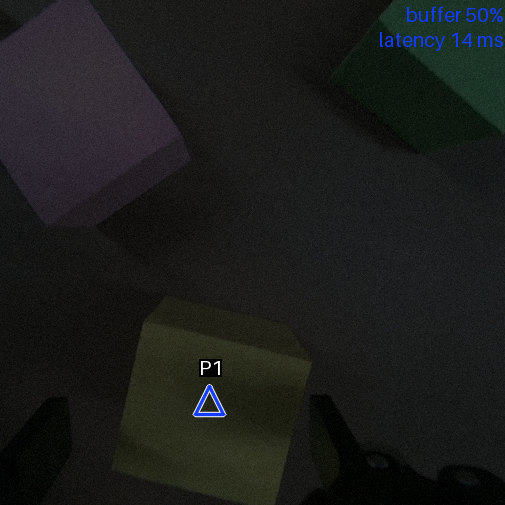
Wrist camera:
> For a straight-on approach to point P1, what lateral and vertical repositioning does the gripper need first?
Right: 0.8 cm, up: 0.8 cm
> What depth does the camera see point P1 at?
14.9 cm
